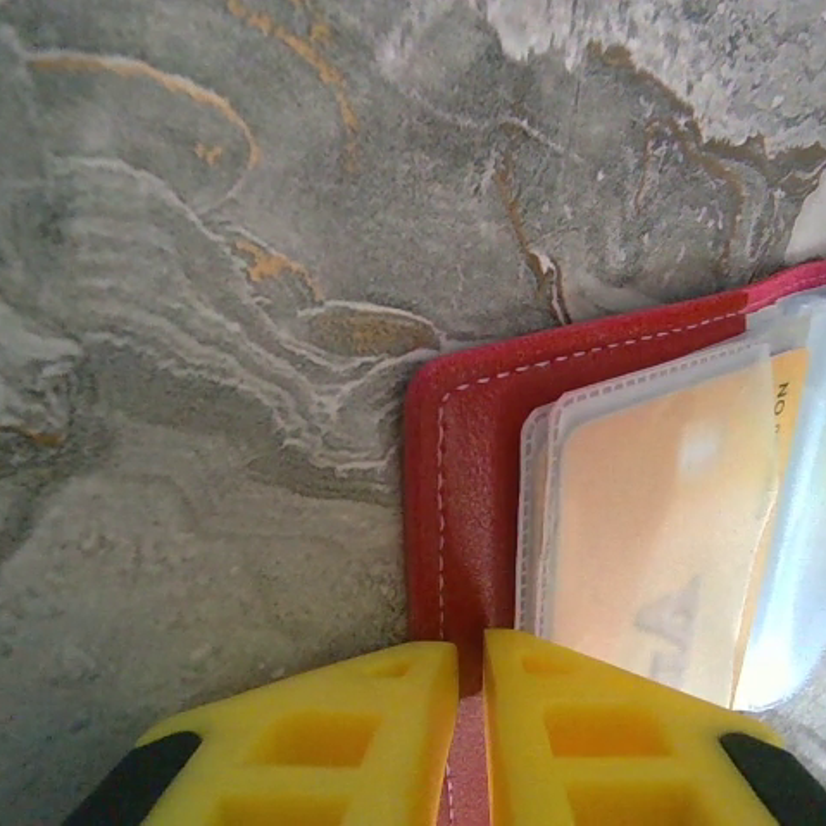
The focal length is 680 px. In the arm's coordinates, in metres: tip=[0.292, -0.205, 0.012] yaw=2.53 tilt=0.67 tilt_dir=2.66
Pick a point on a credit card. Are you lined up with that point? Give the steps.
Credit card: pixel (656, 533)
Going straight down, the gripper lands at: (447, 658)
Offset right in the picture ≈ 0.030 m
Offset up in the picture ≈ 0.013 m
Picture right, in the arm's axes = (cos(yaw), sin(yaw)) = (cos(2.53), sin(2.53)) = (-0.819, 0.574)
Picture up, in the arm's axes = (-sin(yaw), cos(yaw)) = (-0.574, -0.819)
Move = offset right × picture right + offset up × picture up = 0.030 × (-0.819, 0.574) + 0.013 × (-0.574, -0.819) = (-0.032, 0.007) m
Target = tip + move = (0.292, -0.205) + (-0.032, 0.007) = (0.260, -0.198) m
Length of the move = √((-0.032)² + 0.007²) = 0.033 m
Lined up (within 0.02 m)? 0.033 ≥ 0.02, so no
